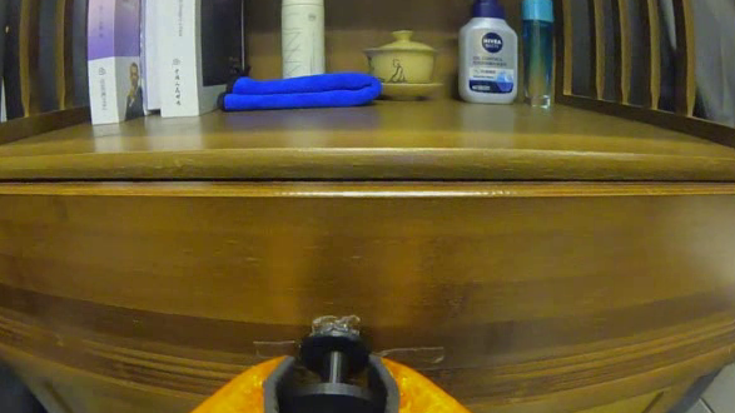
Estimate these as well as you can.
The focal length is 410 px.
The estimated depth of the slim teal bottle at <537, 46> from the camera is 0.374 metres.
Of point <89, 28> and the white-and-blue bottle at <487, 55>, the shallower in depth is point <89, 28>.
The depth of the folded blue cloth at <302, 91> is 0.324 metres.
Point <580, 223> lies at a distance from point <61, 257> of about 0.218 metres.
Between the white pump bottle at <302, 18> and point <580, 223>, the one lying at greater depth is the white pump bottle at <302, 18>.
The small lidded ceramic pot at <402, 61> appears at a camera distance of 0.371 metres.
